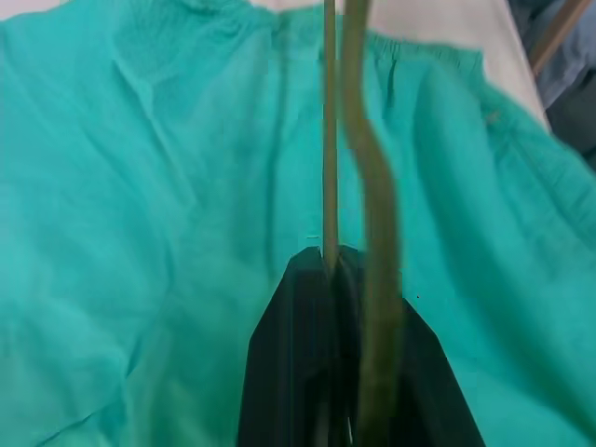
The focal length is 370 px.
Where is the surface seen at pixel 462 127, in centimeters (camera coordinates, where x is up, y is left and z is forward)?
(5.6, -9.5, 21.1)

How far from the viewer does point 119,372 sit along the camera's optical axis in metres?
0.14

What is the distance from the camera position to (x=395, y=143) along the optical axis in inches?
8.49

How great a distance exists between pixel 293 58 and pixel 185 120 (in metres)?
0.08

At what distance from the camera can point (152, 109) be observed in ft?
0.71

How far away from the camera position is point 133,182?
0.19 meters

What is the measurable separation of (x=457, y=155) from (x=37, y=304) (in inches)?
8.77

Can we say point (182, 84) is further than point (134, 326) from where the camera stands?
Yes

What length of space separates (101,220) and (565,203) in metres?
0.23

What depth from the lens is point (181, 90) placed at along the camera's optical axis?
22.8 cm

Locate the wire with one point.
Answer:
(329, 141)

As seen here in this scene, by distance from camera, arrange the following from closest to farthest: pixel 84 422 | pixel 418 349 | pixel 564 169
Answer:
pixel 418 349 < pixel 84 422 < pixel 564 169

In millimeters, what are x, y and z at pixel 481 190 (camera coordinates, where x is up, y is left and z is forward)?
(18, -97, 192)

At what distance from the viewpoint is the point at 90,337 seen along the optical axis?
0.15 meters

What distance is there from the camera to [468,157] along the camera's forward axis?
0.20m

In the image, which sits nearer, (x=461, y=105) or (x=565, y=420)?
(x=565, y=420)

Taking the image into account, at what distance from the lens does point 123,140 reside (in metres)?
0.21

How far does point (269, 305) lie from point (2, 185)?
20.8 cm
